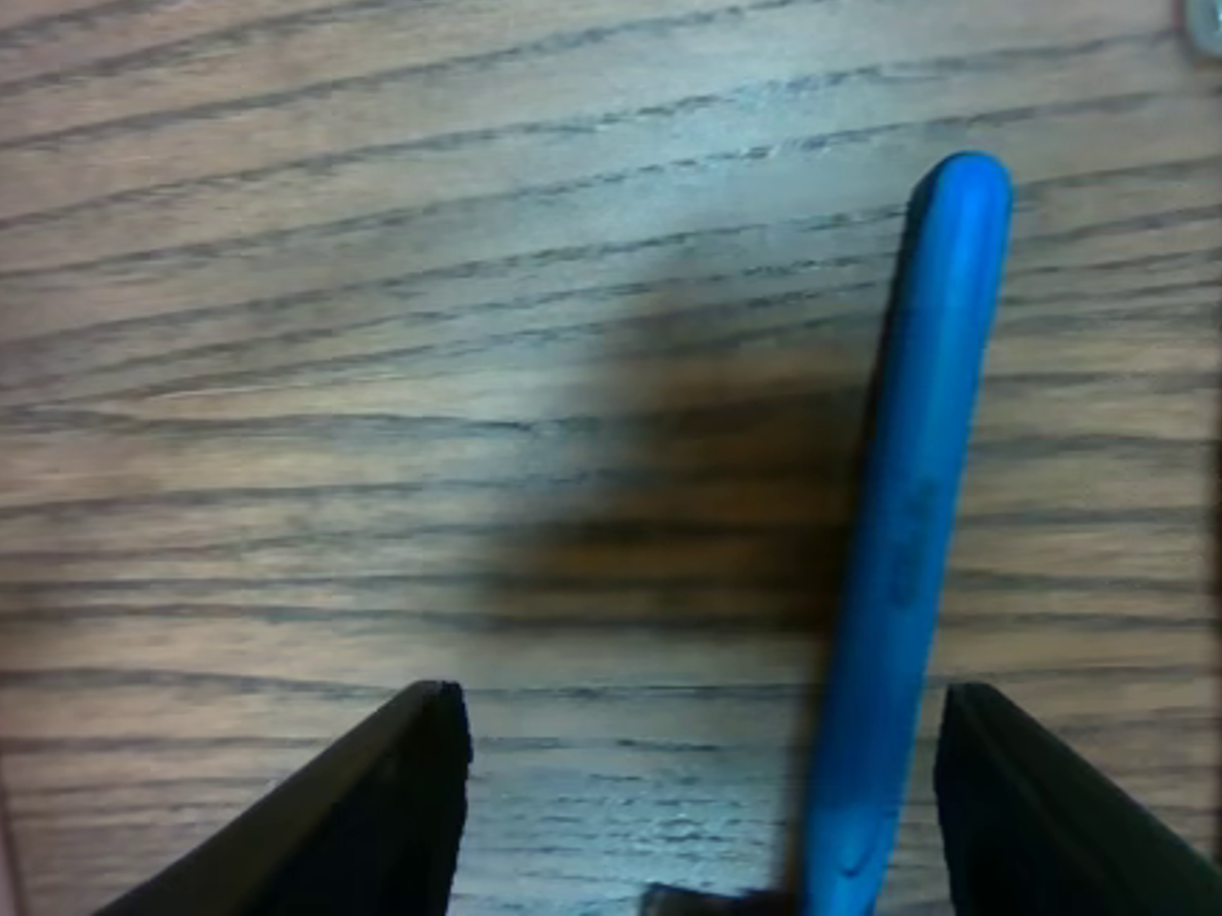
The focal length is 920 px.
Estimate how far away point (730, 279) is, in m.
0.117
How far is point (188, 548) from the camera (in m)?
0.122
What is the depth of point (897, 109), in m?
0.115
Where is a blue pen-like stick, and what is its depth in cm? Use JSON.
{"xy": [951, 276], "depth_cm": 10.5}
